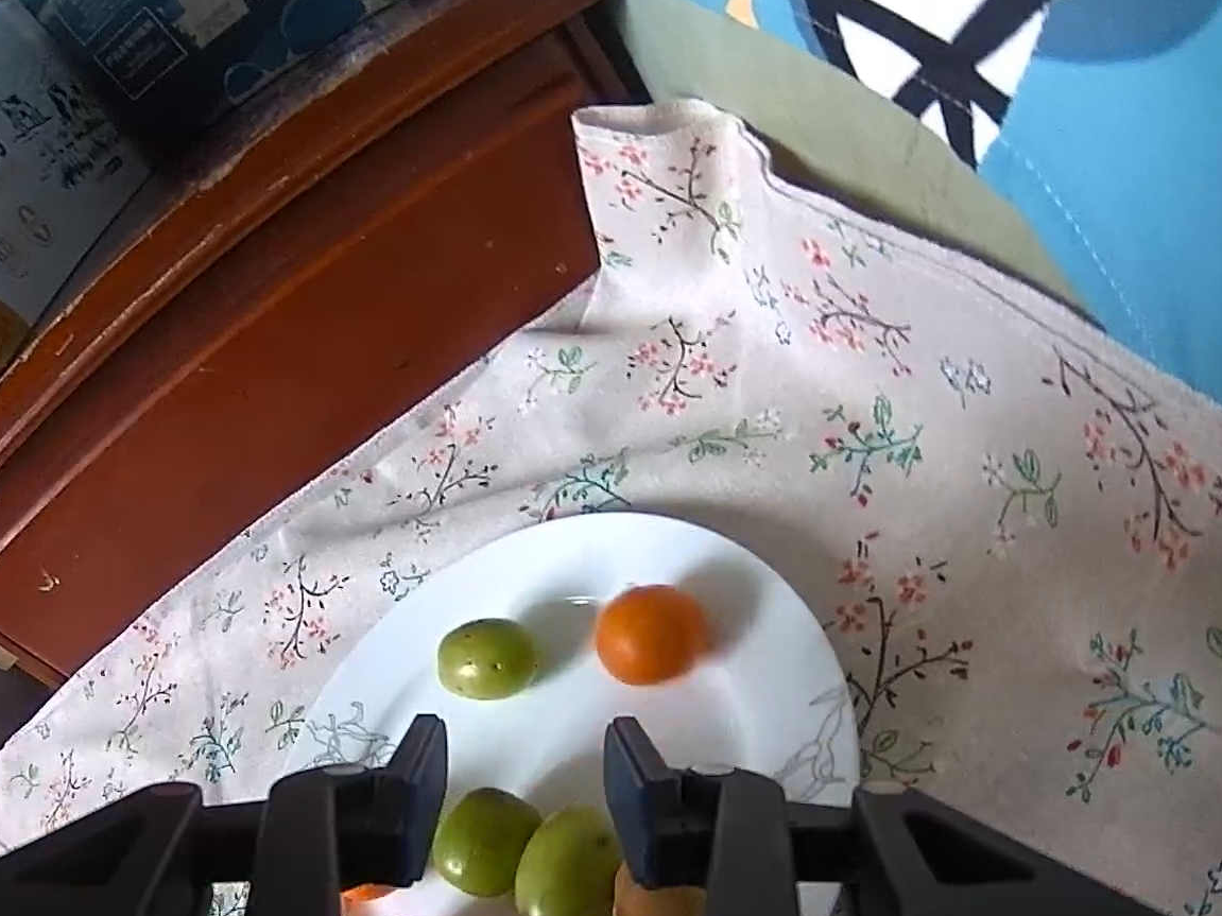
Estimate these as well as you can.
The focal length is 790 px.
Question: In the robot's view, is the orange at pixel (649, 633) wider than 8.2 centimeters?
[a] No
[b] Yes
Answer: a

Question: For a robot that picked up the orange at pixel (649, 633), which way would it carry it to reach the floral cloth at pixel (1098, 614), left or right in the frame?
[a] right
[b] left
Answer: a

Question: what move in the camera's directions, left/right, up/down and forward/back, gets the white plate at pixel (768, 705) to where the orange at pixel (649, 633) is?
[a] left 3.2 centimeters / up 1.9 centimeters / forward 1.8 centimeters
[b] right 3.2 centimeters / up 1.9 centimeters / forward 1.8 centimeters
Answer: a

